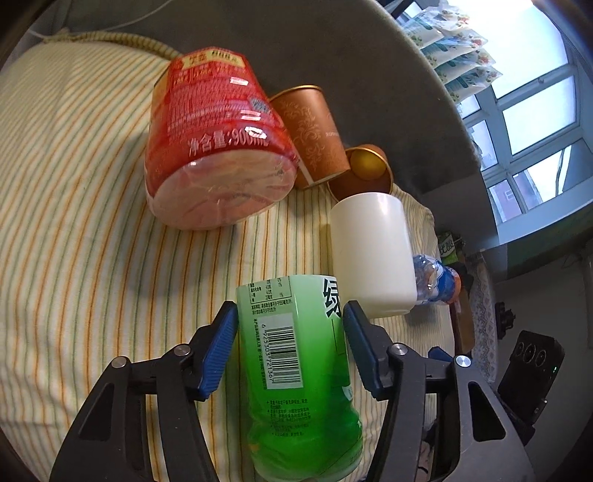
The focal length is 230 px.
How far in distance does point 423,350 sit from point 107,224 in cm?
37.9

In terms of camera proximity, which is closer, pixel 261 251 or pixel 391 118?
pixel 261 251

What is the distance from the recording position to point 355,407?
6.46 inches

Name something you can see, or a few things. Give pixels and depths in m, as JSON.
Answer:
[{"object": "red-labelled bottle", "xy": [219, 148], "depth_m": 0.077}, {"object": "green tea bottle", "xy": [300, 371], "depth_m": 0.088}]

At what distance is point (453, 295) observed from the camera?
272mm

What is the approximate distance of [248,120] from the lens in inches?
3.28

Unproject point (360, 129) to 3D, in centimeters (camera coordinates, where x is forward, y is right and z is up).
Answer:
(33.0, 11.2, 19.3)

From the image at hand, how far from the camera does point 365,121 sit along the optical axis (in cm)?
31.4

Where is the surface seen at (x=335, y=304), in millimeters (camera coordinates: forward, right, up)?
(109, 21, -29)

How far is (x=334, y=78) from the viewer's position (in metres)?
0.246

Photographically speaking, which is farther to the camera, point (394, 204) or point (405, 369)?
point (394, 204)

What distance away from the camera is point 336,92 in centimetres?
26.7

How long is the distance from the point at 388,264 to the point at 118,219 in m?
0.182

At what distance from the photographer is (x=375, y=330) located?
0.090 meters

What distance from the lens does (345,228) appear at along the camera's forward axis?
0.584 ft

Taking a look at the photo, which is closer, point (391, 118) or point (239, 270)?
point (239, 270)

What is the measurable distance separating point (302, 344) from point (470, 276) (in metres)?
1.179

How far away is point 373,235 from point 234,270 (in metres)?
0.103
